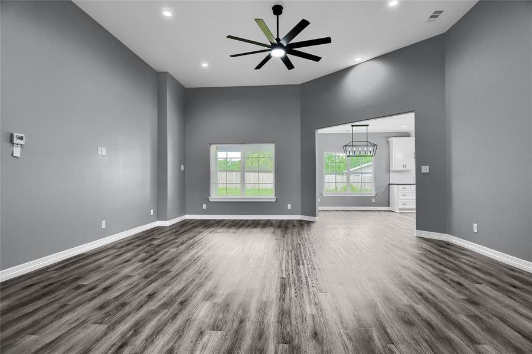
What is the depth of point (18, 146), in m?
2.523
